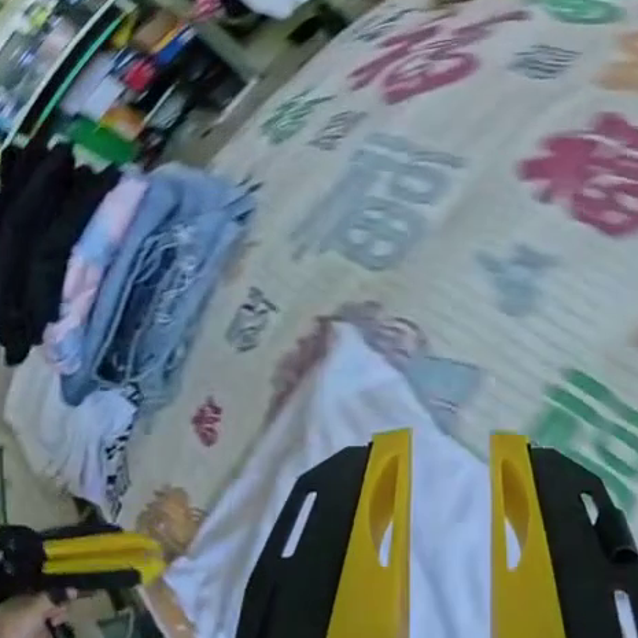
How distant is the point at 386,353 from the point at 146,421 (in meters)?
0.321

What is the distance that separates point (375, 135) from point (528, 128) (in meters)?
0.146

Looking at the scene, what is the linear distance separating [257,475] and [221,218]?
0.254 m

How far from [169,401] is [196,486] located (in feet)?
0.347

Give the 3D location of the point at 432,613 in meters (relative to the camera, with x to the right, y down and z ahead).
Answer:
(0.059, 0.175, 0.178)

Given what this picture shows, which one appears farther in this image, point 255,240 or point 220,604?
point 255,240

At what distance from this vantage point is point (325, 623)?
0.055 metres

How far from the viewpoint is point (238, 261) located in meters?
0.415

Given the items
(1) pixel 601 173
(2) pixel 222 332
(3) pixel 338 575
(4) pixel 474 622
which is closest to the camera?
(3) pixel 338 575

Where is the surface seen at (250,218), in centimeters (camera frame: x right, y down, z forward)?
(-7.7, -10.9, 43.4)

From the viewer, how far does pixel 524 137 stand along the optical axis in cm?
26.8

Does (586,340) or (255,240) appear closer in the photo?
(586,340)

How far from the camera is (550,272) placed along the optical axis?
8.43 inches

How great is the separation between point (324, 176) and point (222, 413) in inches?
9.44

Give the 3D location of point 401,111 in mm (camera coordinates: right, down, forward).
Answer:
(64, -206, 363)

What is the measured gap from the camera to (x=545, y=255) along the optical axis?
22.1 centimetres

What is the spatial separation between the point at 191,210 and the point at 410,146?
215 mm

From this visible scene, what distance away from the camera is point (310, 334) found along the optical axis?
315 millimetres

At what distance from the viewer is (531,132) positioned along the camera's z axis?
26.6 centimetres

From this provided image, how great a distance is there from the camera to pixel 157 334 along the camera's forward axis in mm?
406

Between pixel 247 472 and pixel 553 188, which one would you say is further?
pixel 247 472

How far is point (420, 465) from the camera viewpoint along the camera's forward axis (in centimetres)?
22.0

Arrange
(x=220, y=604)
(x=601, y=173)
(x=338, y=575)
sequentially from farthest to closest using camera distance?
(x=220, y=604) > (x=601, y=173) > (x=338, y=575)
